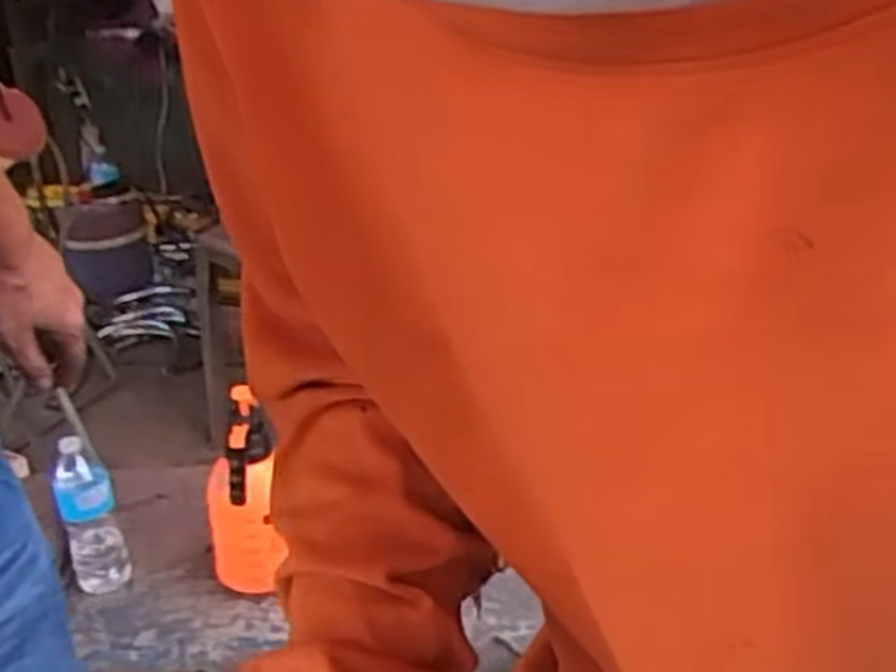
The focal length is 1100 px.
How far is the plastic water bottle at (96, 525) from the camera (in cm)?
168.2
